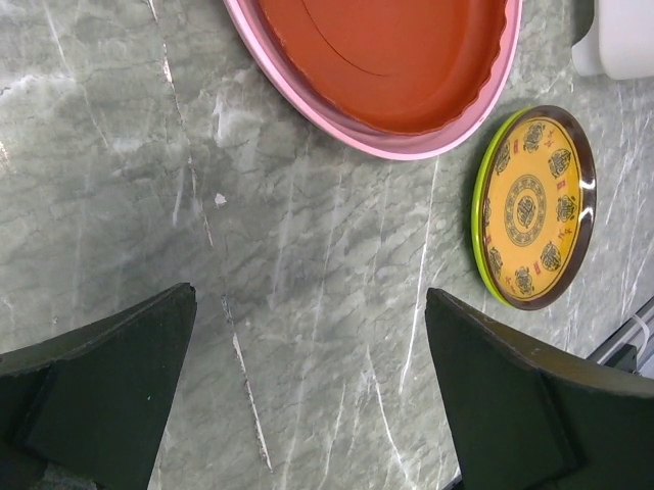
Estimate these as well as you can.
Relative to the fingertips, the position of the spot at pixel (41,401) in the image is lower.
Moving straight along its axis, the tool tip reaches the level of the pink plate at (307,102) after 2.8 inches.
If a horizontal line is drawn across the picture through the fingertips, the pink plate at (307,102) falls above it.
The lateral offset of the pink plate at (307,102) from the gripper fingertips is 0.1 inches to the left.
